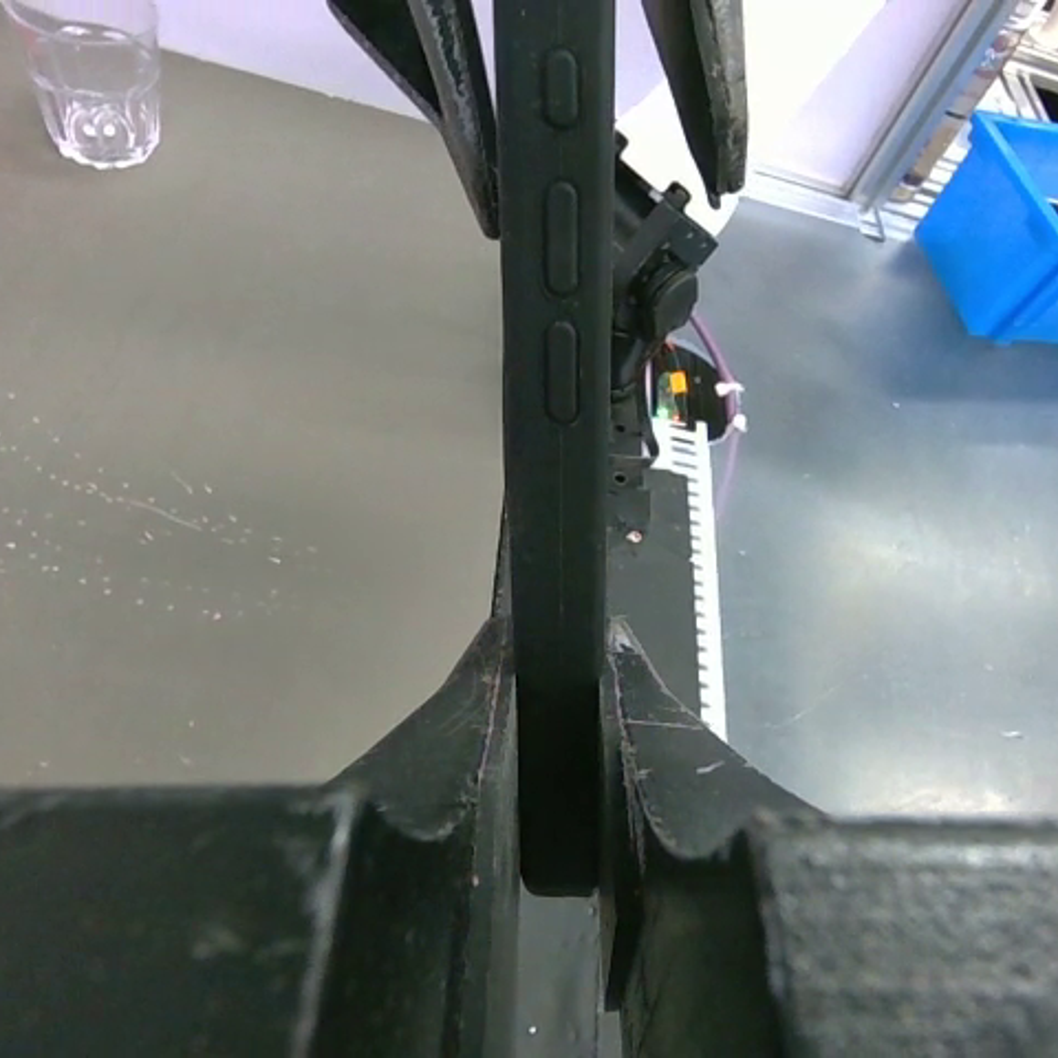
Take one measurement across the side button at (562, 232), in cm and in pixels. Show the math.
Physical size: about 1.1 cm
Edge pixels: (562, 181), (562, 294)
Size in pixels = 294 - 181 = 113 px
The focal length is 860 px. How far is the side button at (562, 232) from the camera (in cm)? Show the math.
Depth = focal length * physical size / size in pixels = 860 * 1.1 / 113 = 8.4 cm
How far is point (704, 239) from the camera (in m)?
0.454
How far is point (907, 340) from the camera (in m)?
0.691
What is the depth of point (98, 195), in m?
0.547
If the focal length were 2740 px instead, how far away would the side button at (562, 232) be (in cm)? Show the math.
Depth = focal length * physical size / size in pixels = 2740 * 1.1 / 113 = 26.7 cm
